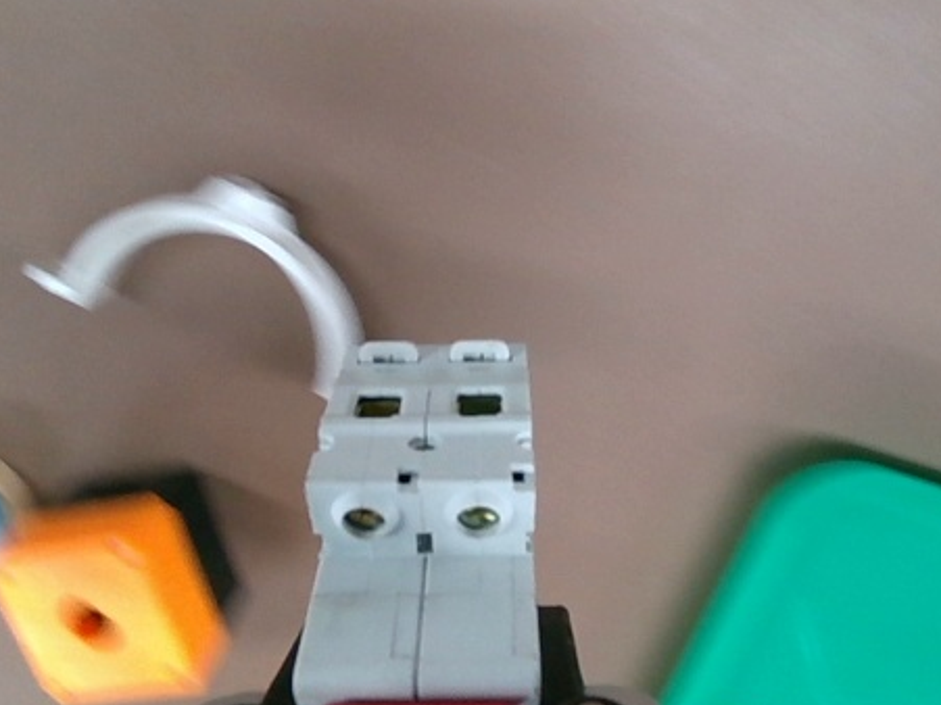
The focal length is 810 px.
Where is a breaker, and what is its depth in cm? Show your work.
Position in the image: (416, 666)
Edge pixels: (316, 586), (533, 586)
Apparent span = 533 − 316 = 217 px
Real span ≈ 3.3 cm
Depth = focal length × real span / apparent span = 810 × 3.3 / 217 = 12.3 cm
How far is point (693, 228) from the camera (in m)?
0.314
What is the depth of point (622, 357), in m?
0.337
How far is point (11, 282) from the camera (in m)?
0.351
